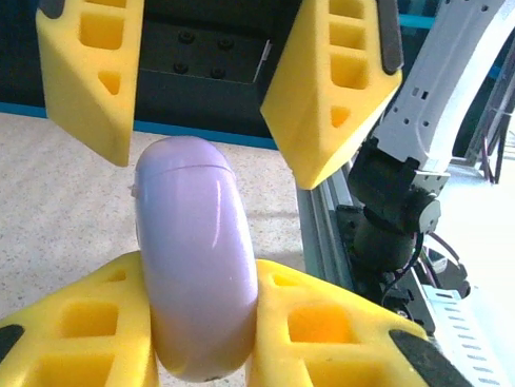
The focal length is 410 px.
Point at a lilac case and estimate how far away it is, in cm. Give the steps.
Position in the image: (195, 260)
Edge pixels: (143, 266), (252, 247)
Span in pixels = sqrt((252 - 143)**2 + (266 - 247)**2) = 111 px
True span ~ 1.9 cm
Distance = focal length * true span / span in pixels = 410 * 1.9 / 111 = 7.0 cm
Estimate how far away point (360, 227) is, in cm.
46.9
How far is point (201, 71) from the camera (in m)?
0.173
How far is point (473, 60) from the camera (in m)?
0.359
